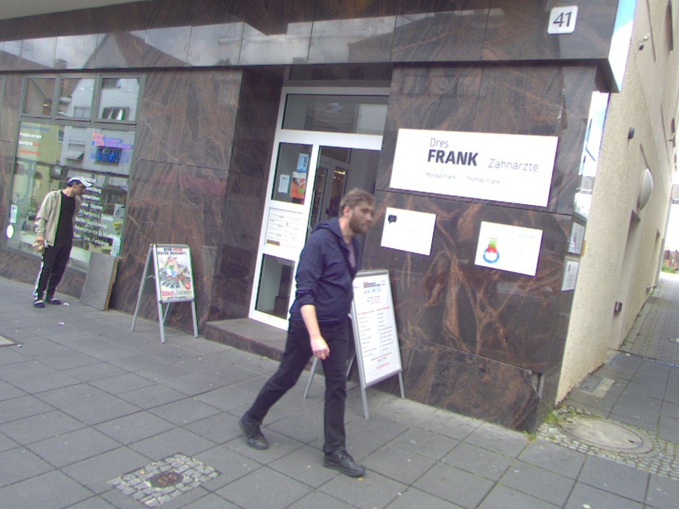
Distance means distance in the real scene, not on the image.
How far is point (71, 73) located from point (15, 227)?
9.48ft

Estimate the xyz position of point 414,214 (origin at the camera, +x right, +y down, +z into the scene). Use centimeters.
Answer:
(68, -35, 458)

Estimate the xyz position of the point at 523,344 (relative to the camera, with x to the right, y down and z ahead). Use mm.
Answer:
(1454, 682, 3913)

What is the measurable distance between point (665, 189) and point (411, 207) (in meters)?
11.2

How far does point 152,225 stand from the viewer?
6.66m

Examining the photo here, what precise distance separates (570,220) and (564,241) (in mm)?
156

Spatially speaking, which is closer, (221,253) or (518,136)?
(518,136)

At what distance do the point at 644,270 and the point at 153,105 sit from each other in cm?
988

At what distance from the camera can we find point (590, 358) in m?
5.80

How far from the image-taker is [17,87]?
29.1ft

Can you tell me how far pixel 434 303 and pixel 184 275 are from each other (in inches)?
122

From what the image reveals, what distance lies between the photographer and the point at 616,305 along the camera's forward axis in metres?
7.06

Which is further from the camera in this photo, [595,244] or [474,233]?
[595,244]

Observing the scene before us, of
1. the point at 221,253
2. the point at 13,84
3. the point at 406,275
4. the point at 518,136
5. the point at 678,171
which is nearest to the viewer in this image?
the point at 518,136

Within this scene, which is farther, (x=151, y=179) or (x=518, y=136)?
(x=151, y=179)

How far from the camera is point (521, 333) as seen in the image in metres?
3.93

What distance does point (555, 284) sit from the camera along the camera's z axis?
381 cm

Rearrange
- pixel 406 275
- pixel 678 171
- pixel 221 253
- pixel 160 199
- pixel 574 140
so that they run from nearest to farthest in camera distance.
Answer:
pixel 574 140
pixel 406 275
pixel 221 253
pixel 160 199
pixel 678 171

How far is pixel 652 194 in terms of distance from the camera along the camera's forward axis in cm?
752

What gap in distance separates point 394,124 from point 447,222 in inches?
40.7

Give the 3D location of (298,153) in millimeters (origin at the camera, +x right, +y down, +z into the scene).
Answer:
(-520, -1280, 6786)

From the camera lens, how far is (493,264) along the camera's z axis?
163 inches

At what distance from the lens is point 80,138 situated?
13239 millimetres
